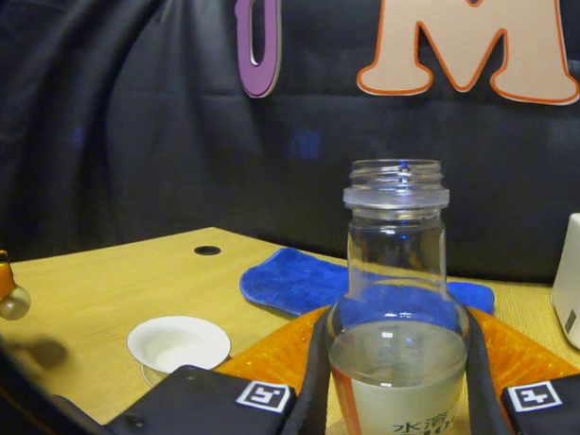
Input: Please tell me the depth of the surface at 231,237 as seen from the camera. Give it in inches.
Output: 26.1 inches.
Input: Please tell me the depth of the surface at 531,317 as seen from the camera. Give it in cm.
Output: 26.1 centimeters.
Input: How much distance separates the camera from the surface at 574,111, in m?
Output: 0.238 meters.
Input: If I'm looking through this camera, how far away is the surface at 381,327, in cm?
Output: 9.9 centimeters.
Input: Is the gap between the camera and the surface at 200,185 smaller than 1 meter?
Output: Yes.
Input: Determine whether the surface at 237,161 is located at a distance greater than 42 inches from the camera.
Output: No.
